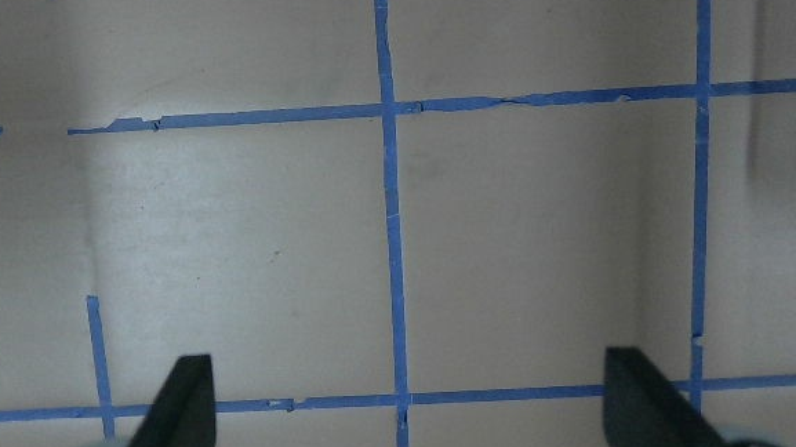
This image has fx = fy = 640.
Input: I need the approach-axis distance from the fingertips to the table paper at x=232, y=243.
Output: It's 13.5 inches.
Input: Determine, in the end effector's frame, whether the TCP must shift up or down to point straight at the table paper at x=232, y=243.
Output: The gripper should go down.
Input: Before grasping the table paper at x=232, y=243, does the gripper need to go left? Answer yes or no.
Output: Yes.
